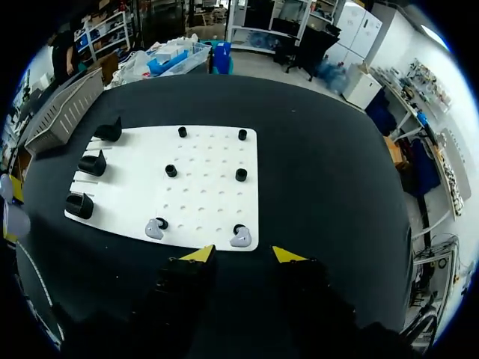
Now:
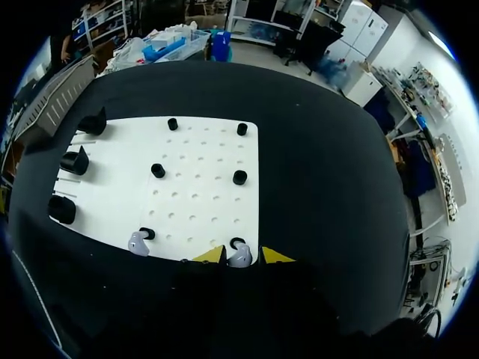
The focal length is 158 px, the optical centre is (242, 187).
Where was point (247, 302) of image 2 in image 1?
[250, 287]
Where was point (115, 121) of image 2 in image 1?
[129, 130]
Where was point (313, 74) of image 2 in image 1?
[313, 80]
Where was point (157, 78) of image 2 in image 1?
[165, 91]
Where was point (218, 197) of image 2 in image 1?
[223, 192]
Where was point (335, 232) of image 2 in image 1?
[331, 223]
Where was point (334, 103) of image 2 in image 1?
[328, 107]
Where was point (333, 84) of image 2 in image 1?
[333, 89]
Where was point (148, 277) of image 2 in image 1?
[160, 264]
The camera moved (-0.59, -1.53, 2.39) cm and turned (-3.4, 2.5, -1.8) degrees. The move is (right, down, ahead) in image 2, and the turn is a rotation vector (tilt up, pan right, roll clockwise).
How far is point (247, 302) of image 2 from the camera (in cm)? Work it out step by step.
Match in image 1: (250, 287)
Lens distortion: too large to triangulate
Depth by eye ≈ 12.2 cm
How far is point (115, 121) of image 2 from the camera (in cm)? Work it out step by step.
Match in image 1: (129, 130)
Lens distortion: too large to triangulate
Depth by eye ≈ 15.6 cm
